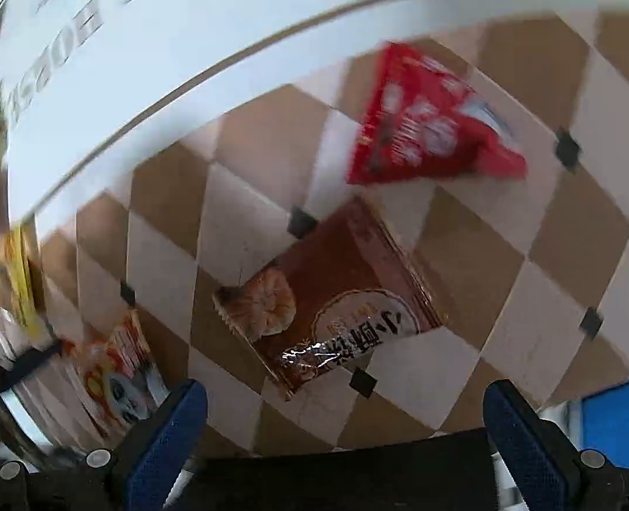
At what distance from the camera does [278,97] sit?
140 mm

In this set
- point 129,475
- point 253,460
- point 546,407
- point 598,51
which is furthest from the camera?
point 253,460

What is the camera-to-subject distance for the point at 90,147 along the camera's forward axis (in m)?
0.174

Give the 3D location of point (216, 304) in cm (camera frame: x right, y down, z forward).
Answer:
(-4.9, 2.4, 17.5)

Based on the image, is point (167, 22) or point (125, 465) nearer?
point (125, 465)

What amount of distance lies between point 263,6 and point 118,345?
0.204m

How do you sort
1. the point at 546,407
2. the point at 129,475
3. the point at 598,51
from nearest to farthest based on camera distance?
the point at 129,475
the point at 598,51
the point at 546,407

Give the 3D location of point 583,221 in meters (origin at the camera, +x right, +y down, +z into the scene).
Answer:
(0.110, -0.016, 0.118)

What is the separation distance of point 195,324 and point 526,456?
6.44 inches

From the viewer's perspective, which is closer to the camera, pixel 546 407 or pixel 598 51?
pixel 598 51

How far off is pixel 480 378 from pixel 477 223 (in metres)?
0.073

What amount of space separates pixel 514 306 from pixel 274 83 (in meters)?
0.138

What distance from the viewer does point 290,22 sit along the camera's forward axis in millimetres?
129

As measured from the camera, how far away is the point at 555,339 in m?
0.133

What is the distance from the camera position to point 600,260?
4.69 inches

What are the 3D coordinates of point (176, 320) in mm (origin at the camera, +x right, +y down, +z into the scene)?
(-76, 34, 186)

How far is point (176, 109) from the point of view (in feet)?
0.503

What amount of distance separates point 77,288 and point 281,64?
0.626ft

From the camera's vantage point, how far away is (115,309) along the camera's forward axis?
19.9 cm

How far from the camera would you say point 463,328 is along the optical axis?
0.475ft

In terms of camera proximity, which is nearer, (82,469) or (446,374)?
(82,469)

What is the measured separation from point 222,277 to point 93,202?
3.82 inches

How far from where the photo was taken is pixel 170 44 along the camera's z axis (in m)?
0.145
